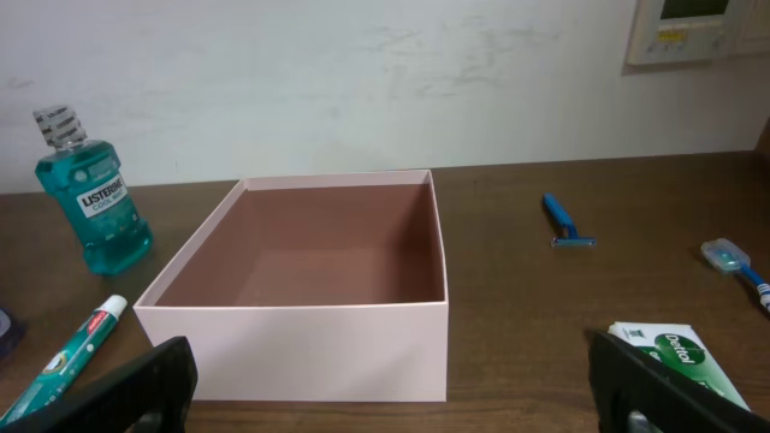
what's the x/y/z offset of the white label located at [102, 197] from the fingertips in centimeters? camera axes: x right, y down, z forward (-28.9, -5.3, 30.7)
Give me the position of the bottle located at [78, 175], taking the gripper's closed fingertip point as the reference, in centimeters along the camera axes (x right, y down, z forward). (-29.9, -7.5, 28.7)
